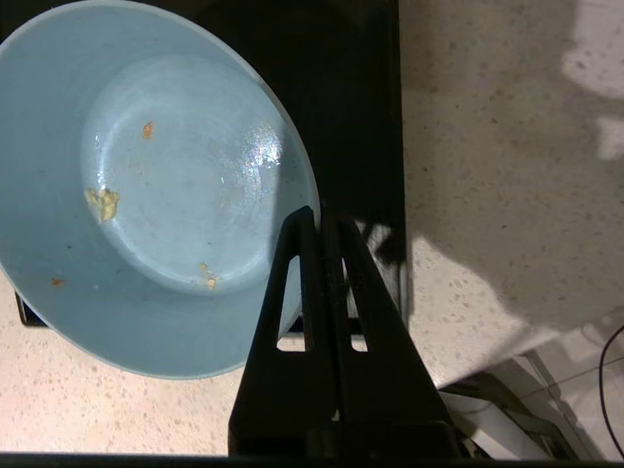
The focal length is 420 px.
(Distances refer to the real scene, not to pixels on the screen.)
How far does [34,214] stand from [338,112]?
0.493 ft

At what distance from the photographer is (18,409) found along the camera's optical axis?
0.313 meters

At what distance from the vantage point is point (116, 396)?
0.289 metres

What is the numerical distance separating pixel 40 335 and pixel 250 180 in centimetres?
22.9

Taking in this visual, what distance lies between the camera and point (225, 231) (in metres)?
0.188

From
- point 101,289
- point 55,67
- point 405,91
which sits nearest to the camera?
point 55,67

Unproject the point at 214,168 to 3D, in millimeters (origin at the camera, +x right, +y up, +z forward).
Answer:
(-43, 29, 182)

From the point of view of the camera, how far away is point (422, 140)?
0.216 m

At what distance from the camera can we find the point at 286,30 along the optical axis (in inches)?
8.57

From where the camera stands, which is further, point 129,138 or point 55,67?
point 129,138

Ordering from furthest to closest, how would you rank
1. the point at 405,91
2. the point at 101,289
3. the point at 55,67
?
the point at 405,91
the point at 101,289
the point at 55,67

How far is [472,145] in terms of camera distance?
8.35 inches

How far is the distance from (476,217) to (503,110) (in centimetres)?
5.3

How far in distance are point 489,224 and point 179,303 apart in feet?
0.517

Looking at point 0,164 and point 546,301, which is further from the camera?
point 546,301

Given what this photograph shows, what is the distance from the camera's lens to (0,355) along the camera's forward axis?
307 mm

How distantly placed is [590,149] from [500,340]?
0.338 ft

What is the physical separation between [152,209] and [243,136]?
56 mm

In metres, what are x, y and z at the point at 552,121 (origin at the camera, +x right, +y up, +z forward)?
(0.112, 0.053, 0.203)

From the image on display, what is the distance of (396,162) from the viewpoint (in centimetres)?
22.0

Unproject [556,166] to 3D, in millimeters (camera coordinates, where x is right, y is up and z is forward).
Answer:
(116, 32, 206)

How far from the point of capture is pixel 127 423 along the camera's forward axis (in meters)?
0.293
